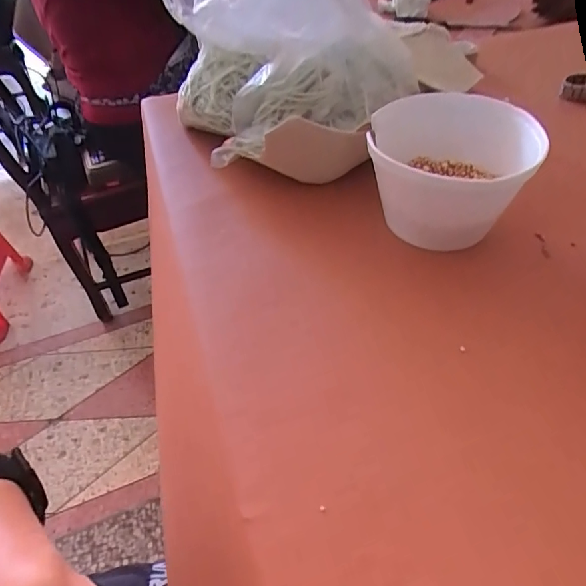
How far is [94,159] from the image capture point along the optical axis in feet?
3.545

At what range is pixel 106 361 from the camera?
4.096 ft

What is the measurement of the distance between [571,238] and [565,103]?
25.3 centimetres

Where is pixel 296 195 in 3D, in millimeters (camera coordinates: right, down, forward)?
(3, -91, 439)

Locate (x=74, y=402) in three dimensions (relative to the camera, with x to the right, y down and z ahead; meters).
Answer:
(-0.545, 0.273, 1.169)

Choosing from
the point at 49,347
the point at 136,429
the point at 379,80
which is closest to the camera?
the point at 379,80

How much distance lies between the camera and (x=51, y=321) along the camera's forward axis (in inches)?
53.43

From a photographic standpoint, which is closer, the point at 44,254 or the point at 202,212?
the point at 202,212

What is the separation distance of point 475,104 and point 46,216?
1.004 meters

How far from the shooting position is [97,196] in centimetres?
109.0

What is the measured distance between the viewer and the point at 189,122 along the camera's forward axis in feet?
1.635

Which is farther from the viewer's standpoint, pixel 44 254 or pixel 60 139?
pixel 44 254

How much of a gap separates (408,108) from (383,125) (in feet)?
0.075

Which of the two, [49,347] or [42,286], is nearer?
[49,347]

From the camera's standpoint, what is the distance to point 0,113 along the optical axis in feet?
3.427

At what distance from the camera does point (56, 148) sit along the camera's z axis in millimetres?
1133

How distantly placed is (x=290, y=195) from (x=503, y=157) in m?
0.188

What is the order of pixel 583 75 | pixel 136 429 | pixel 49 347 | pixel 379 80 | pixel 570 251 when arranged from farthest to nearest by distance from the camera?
1. pixel 49 347
2. pixel 136 429
3. pixel 583 75
4. pixel 379 80
5. pixel 570 251

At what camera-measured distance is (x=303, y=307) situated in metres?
0.438

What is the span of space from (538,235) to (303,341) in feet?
0.736

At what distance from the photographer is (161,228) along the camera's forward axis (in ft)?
1.363

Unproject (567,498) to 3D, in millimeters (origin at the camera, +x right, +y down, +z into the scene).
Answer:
(160, 120, 274)

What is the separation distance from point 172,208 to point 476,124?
10.75 inches
